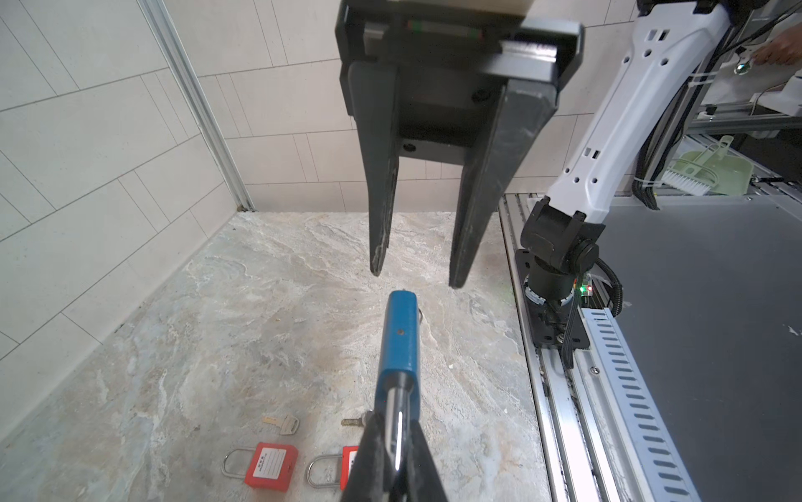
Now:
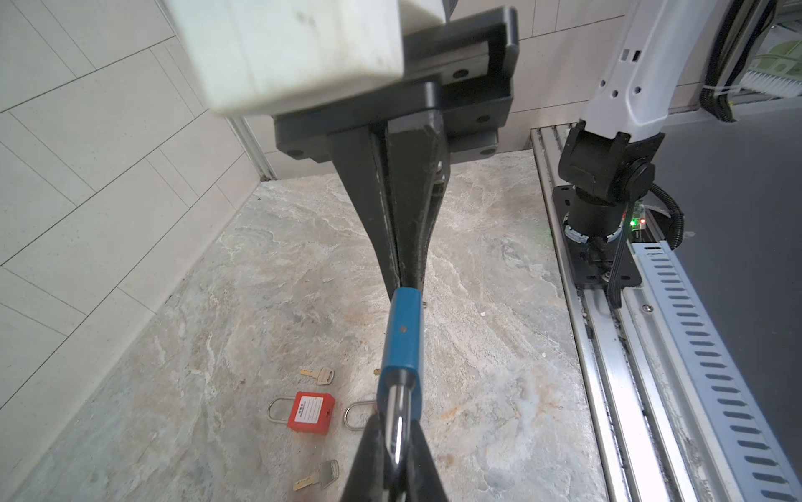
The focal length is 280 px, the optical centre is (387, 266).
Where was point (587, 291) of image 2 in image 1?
[544, 350]
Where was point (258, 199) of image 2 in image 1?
[233, 229]
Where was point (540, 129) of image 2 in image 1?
[505, 195]
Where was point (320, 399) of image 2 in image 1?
[282, 451]
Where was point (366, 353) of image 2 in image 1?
[334, 401]
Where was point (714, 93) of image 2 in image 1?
[643, 185]
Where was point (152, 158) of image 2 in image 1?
[125, 180]
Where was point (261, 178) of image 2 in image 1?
[238, 208]
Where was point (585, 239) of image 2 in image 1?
[543, 301]
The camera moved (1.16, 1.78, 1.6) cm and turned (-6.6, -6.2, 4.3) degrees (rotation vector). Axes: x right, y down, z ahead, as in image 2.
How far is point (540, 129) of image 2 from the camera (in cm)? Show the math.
Same point in image 1: (505, 195)
Lens distortion: small, but non-square pixels can throw off triangulation
Depth by eye ≈ 62.3 cm
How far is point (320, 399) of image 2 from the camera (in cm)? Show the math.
Same point in image 1: (282, 451)
Lens distortion: small, but non-square pixels can throw off triangulation
Depth by eye ≈ 34.2 cm
